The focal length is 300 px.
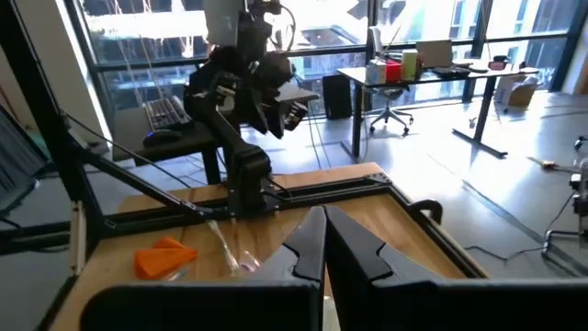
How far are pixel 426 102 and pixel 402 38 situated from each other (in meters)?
0.990

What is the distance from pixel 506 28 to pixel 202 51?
157.45 inches

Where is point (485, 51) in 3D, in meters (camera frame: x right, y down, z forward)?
(2.520, -1.532, 4.001)

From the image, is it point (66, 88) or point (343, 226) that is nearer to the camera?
point (343, 226)

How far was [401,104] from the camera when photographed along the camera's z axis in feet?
13.454

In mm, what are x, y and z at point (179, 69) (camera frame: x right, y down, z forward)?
(-1398, -1109, 3439)

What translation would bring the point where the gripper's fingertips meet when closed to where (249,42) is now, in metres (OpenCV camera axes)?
(-0.099, -0.232, 0.409)

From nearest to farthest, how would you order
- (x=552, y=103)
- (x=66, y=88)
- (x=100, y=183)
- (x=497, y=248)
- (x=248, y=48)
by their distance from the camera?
(x=248, y=48), (x=497, y=248), (x=100, y=183), (x=66, y=88), (x=552, y=103)

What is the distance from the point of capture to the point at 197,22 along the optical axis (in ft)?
10.851

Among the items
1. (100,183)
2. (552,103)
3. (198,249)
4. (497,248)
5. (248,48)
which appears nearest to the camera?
(248,48)

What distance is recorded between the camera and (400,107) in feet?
13.421

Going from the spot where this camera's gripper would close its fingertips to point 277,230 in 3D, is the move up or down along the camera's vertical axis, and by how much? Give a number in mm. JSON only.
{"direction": "down", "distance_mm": 133}

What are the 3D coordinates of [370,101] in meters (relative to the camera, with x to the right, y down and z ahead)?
(0.902, -0.806, 3.791)

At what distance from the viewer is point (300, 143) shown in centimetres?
324.2

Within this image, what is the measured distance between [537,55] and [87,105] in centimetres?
583.6

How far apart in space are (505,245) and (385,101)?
2.408 meters

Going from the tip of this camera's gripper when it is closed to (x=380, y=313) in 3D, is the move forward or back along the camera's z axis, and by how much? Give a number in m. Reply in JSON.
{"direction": "back", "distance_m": 0.055}

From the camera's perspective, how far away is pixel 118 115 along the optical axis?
1326 mm

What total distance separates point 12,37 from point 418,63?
2442 millimetres

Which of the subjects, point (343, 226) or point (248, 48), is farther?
point (248, 48)

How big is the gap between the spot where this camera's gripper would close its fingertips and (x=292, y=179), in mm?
785

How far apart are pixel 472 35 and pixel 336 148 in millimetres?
2588

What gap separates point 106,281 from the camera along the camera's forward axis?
56.6 centimetres

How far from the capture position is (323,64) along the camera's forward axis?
374.1 cm

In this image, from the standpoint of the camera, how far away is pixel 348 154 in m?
2.978

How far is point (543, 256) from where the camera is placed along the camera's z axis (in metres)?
1.691

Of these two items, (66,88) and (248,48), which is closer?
(248,48)
